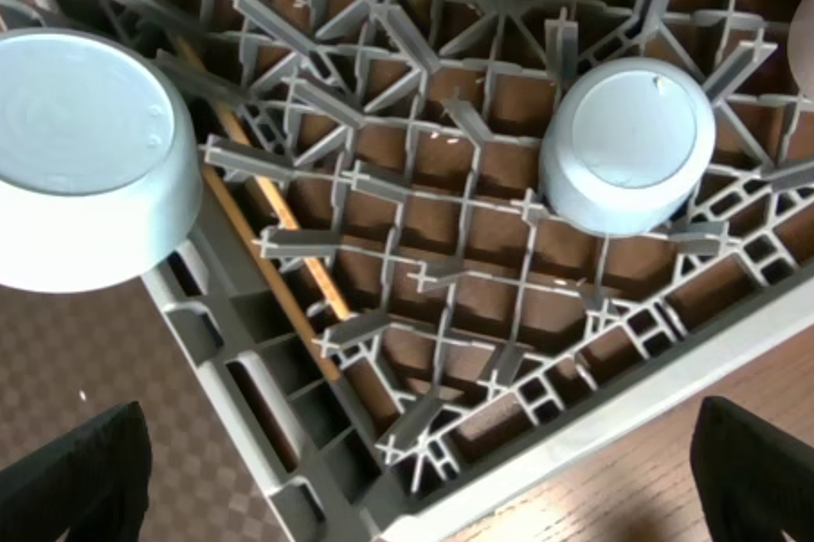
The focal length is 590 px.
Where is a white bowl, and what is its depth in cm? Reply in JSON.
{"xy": [53, 182], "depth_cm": 22.2}
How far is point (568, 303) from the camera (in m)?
0.315
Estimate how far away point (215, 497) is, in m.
0.367
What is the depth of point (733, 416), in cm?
8.2
